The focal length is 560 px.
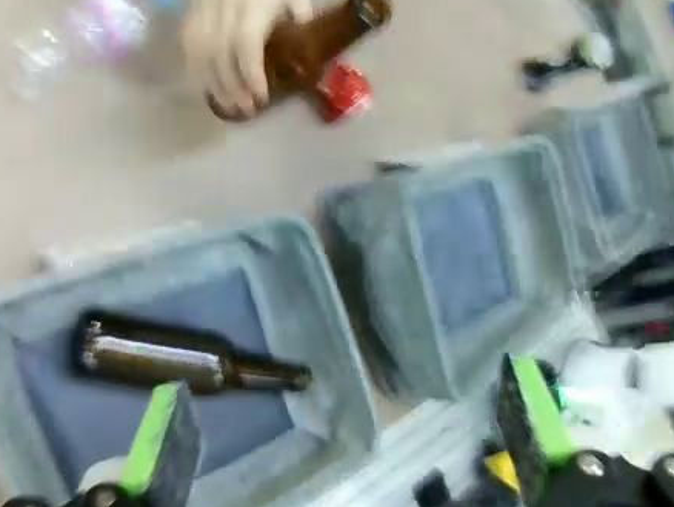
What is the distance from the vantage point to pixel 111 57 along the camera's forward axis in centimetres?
44.5

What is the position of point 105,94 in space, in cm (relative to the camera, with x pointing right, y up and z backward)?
(-19.8, 13.5, -43.7)

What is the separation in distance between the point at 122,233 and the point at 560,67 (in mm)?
647

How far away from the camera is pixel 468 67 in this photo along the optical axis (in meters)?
0.724

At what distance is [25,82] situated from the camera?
397 mm

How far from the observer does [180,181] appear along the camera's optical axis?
466 millimetres

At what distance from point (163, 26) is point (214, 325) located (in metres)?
0.280

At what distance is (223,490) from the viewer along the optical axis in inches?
17.05

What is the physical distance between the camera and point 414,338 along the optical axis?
49.1 cm

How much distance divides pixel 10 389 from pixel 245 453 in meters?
0.206

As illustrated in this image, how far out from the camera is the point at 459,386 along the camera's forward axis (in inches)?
20.06

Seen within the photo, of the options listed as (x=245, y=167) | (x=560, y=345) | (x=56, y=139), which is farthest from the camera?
(x=560, y=345)

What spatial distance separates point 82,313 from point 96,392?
0.218 ft

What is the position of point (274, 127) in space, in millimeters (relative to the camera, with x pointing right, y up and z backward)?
(-60, 122, -531)

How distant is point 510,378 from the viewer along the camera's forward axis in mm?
132

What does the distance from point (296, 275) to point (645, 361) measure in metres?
0.671

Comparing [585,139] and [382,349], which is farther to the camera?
[585,139]

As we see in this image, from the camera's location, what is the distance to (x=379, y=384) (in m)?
0.553

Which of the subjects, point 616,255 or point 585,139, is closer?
point 616,255

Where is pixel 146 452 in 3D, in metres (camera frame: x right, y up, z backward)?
(-0.040, -0.043, -0.110)

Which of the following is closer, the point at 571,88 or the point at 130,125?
the point at 130,125

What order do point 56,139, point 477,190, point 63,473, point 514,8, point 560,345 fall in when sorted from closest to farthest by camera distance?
point 63,473 → point 56,139 → point 477,190 → point 514,8 → point 560,345

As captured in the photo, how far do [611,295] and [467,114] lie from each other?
6.141ft
